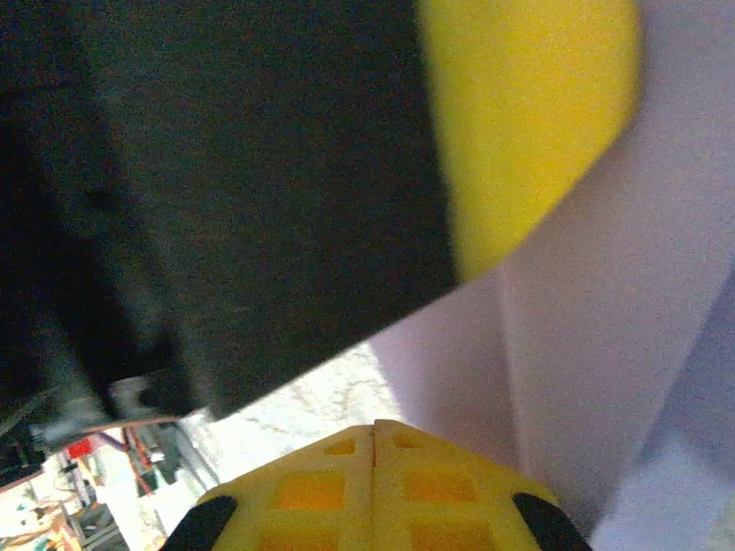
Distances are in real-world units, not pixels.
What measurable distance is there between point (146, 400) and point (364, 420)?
0.296 feet

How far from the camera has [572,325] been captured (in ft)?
0.267

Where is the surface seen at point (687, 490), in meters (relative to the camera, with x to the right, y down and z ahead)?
(0.054, 0.036, 0.075)

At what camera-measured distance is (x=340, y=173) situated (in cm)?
4.1

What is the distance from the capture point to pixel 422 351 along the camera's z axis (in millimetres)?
112

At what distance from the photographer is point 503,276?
0.292 ft

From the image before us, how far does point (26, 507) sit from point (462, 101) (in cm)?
144.9

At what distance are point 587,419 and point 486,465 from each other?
0.026m

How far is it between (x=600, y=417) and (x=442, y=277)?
2.26 inches

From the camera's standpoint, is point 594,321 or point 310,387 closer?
point 594,321

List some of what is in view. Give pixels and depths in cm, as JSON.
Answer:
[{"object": "paper", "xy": [597, 344], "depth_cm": 7.9}]

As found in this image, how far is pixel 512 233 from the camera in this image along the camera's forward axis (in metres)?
0.046

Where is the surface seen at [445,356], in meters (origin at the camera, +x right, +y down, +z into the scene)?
(0.018, 0.019, 0.107)

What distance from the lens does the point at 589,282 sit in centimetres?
7.7

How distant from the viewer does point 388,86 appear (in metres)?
0.039

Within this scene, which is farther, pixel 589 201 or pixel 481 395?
pixel 481 395

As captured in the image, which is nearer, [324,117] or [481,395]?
[324,117]

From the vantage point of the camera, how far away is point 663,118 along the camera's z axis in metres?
0.063
